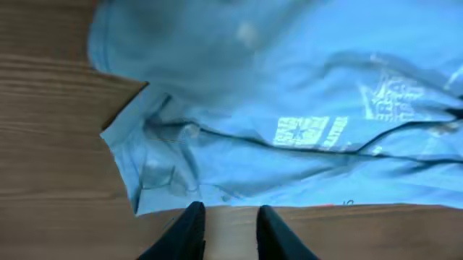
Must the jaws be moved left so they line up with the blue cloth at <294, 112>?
nope
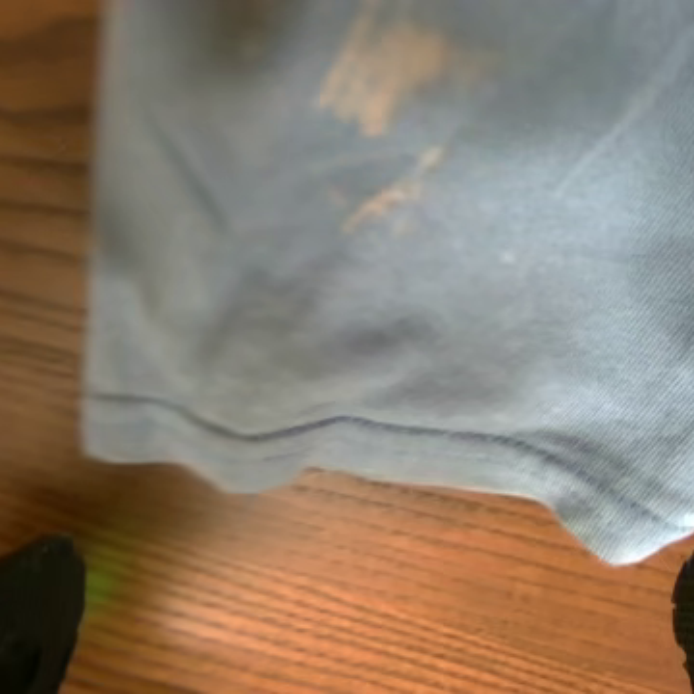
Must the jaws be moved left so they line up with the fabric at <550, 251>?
nope
